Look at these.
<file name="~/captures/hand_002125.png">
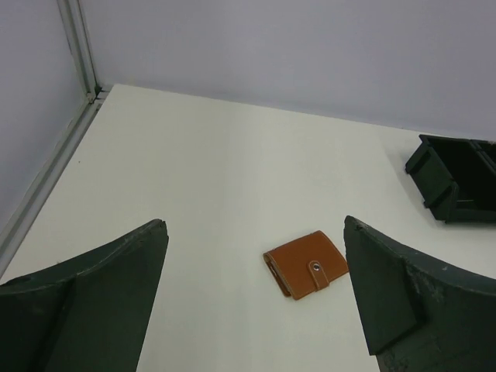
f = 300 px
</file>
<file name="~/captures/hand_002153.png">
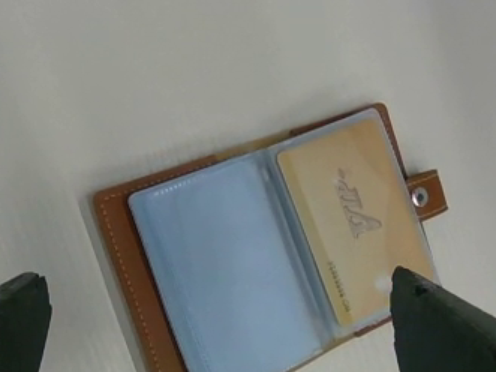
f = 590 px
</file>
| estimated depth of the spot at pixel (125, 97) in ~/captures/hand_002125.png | 63.8 centimeters |
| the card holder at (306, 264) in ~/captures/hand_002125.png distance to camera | 43.2 centimeters |
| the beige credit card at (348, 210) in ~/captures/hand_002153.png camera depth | 27.5 centimeters |
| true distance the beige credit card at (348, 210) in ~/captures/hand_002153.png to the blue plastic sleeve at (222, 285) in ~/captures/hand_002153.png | 7.1 centimeters |
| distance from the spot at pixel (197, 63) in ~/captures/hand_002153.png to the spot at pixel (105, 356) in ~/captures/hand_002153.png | 13.2 centimeters |
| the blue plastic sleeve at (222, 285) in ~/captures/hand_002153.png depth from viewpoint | 24.6 centimeters |
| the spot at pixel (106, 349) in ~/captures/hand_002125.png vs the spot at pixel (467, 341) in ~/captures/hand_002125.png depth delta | 2.7 centimeters |
